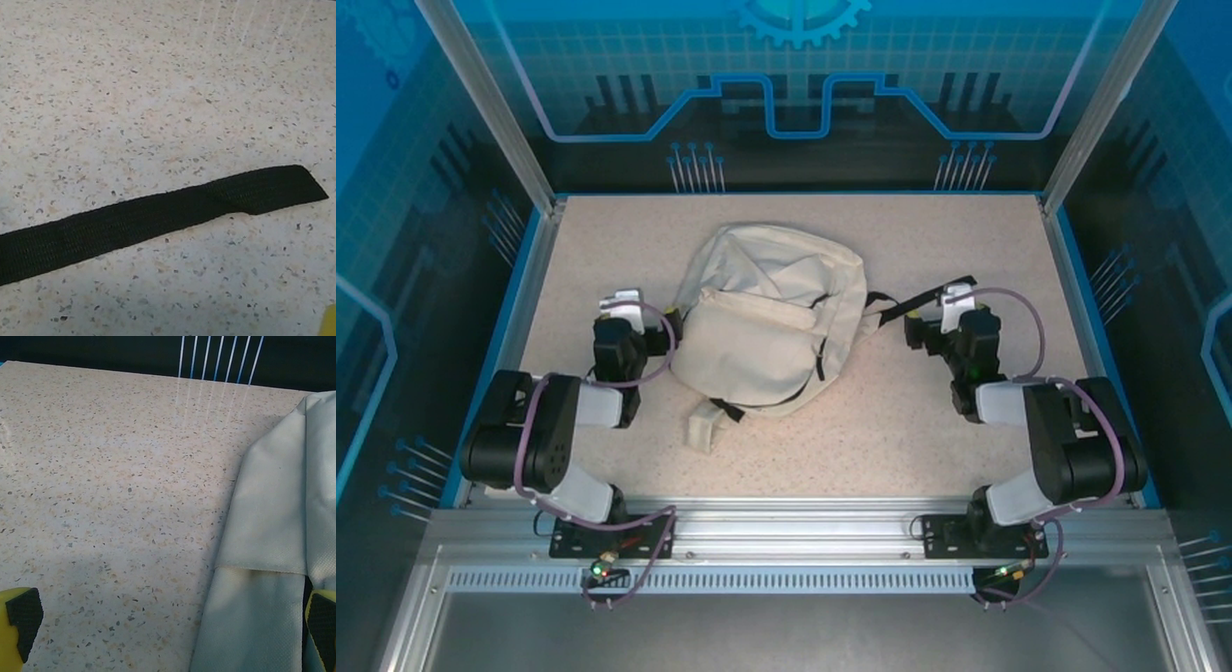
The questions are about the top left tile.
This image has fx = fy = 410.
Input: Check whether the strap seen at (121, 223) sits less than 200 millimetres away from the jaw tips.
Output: yep
